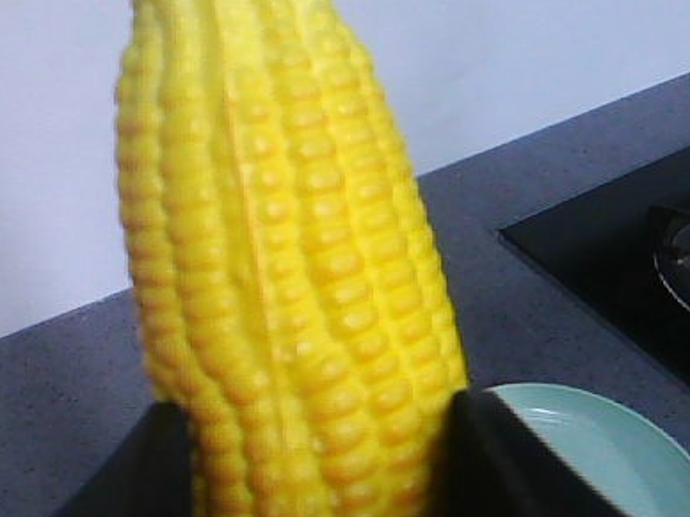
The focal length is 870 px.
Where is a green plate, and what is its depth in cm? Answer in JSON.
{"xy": [639, 468], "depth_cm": 56.6}
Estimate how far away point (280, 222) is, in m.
0.11
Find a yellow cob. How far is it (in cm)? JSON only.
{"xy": [297, 320], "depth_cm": 10.8}
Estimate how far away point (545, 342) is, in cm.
65.3
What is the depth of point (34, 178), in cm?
57.0
